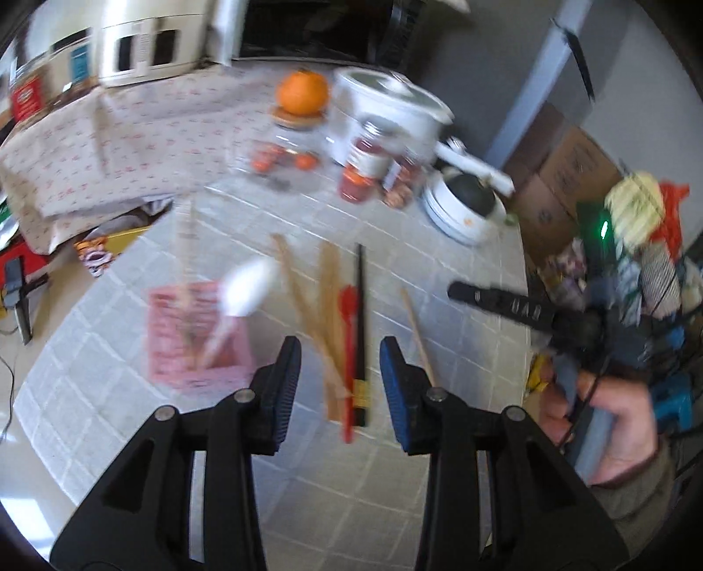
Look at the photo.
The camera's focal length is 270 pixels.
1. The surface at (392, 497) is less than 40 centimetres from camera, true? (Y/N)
Y
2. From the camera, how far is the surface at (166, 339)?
18.2 centimetres from the camera.
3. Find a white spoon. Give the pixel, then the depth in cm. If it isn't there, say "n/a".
(251, 286), 17.8 centimetres
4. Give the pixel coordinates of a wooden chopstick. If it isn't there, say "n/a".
(187, 246)
